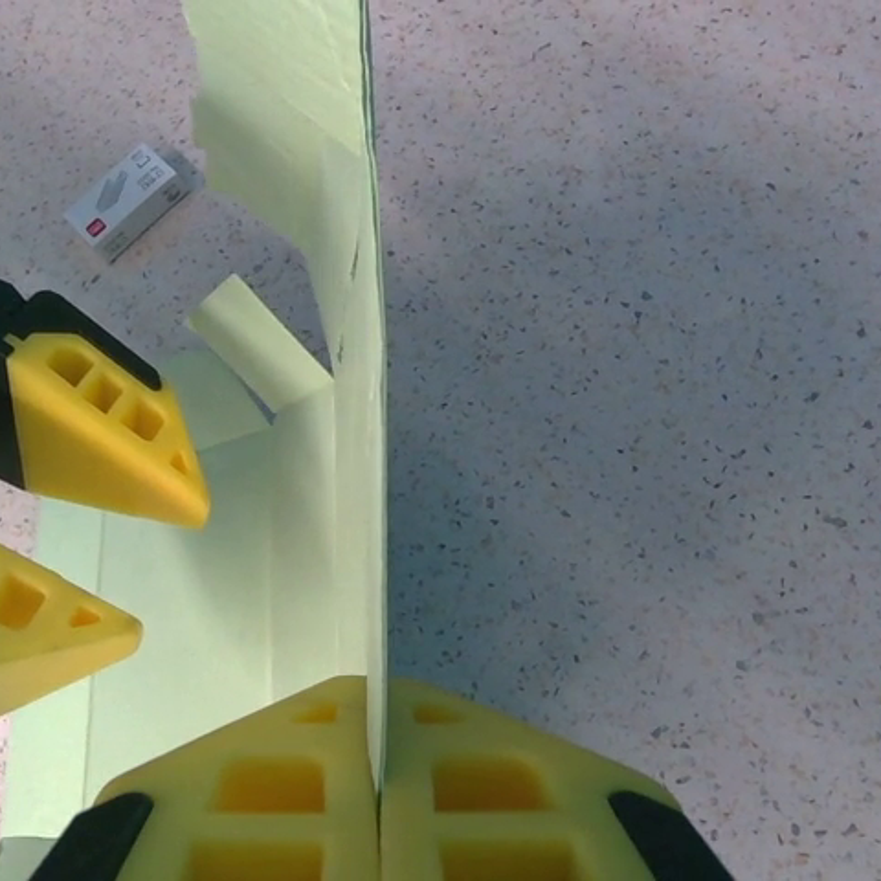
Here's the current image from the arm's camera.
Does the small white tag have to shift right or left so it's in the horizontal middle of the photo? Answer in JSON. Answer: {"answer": "right"}
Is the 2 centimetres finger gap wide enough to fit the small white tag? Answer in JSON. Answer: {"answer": false}
